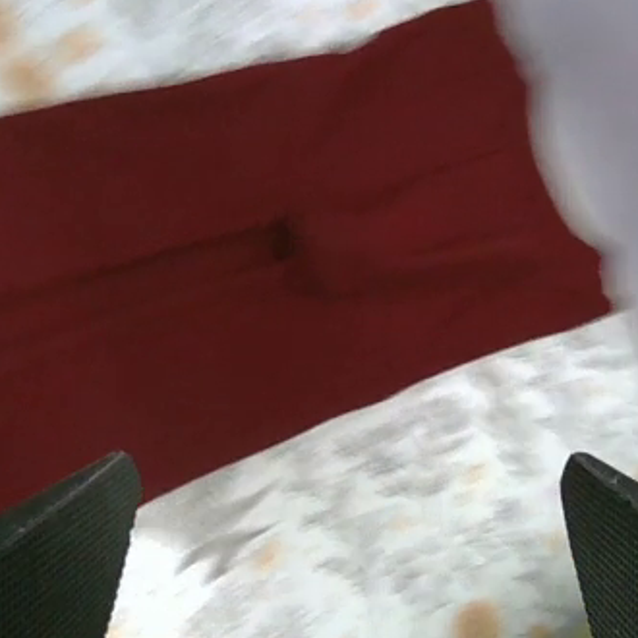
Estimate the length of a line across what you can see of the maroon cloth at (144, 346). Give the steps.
Actual span ≈ 23.8 cm
Opposite edges: (80, 103), (180, 482)
Span in pixels = √((180 - 80)² + (482 - 103)²) = 392 px
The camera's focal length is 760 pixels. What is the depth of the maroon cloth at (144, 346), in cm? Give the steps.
Distance = focal length · actual span / span in pixels = 760 · 23.8 / 392 = 46.1 cm
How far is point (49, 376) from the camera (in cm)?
42.8
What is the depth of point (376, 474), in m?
0.51
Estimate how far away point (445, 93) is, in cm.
56.7
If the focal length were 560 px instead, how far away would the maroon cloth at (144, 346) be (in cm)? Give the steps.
Distance = focal length · actual span / span in pixels = 560 · 23.8 / 392 = 34.0 cm
